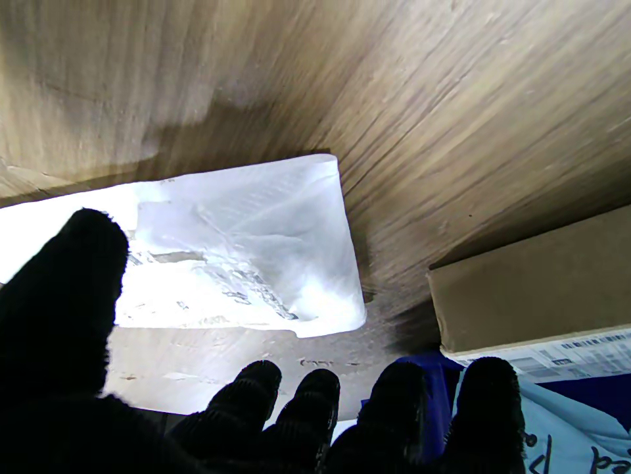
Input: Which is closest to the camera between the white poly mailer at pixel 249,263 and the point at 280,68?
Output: Going with the point at 280,68.
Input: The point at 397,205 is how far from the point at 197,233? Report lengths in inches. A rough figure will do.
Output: Straight line: 3 inches.
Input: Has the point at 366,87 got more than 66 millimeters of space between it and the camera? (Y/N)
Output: Y.
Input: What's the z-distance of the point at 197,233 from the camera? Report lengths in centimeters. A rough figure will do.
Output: Close to 14 centimeters.
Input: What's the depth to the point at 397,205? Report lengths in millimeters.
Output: Roughly 153 millimeters.
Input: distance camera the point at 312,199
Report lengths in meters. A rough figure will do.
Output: The depth is 0.13 meters.
